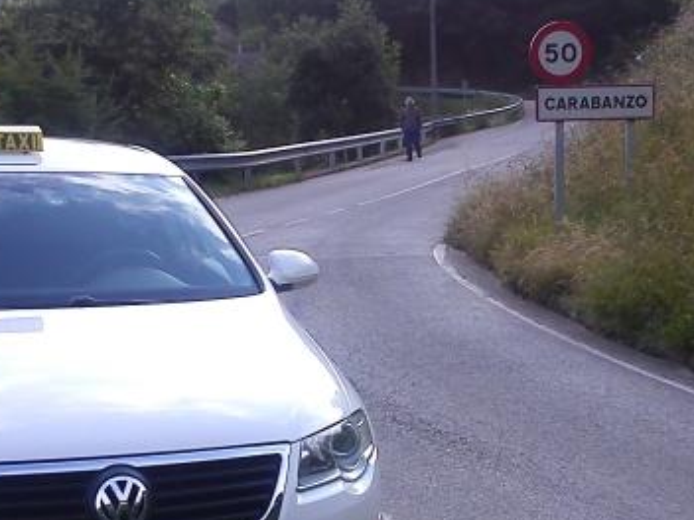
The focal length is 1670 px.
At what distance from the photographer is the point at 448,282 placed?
1643 centimetres

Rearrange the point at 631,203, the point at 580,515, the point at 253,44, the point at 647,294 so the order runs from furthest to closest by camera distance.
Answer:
the point at 253,44 → the point at 631,203 → the point at 647,294 → the point at 580,515

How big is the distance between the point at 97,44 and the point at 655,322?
23.3 m

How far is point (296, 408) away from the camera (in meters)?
5.33

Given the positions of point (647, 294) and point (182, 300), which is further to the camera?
point (647, 294)

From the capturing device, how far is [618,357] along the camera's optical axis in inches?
484

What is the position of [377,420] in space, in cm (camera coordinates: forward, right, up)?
(970, 18, -94)

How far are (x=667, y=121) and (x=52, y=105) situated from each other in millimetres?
12959

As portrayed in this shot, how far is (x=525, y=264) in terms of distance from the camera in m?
15.6

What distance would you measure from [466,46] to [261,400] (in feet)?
233

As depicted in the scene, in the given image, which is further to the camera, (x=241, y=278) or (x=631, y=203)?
(x=631, y=203)

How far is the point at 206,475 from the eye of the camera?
4.98 m

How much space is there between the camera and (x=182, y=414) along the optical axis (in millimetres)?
5125

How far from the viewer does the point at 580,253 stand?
49.5ft

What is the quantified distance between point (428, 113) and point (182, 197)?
57167 mm

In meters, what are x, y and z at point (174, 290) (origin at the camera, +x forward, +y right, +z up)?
(6.55, -0.67, -0.12)

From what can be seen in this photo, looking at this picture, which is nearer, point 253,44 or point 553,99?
point 553,99

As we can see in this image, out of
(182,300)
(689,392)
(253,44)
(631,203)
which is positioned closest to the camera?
(182,300)

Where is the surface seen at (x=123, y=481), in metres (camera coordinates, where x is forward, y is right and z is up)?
(4.87, -0.65, -0.65)

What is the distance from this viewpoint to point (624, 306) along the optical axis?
13107 millimetres

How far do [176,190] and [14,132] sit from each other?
79cm

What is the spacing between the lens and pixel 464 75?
7601 cm

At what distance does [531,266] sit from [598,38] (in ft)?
181
